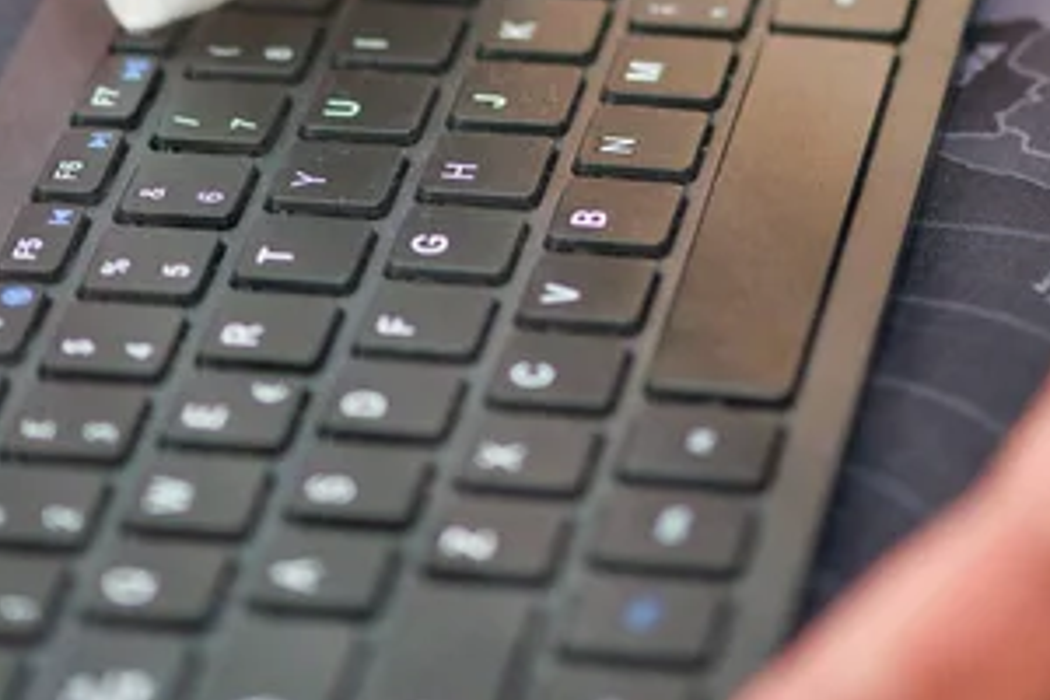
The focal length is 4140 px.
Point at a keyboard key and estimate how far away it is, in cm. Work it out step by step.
Pixel: (775, 222)
Edge pixels: (708, 397), (841, 40)
Apparent size = sqrt((841 - 708)**2 + (397 - 40)**2) = 381 px
Actual size ~ 6.0 cm
Depth = focal length * actual size / apparent size = 4140 * 6.0 / 381 = 65.2 cm
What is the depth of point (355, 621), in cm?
59.0
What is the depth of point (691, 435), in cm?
60.9
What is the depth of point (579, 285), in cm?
64.0
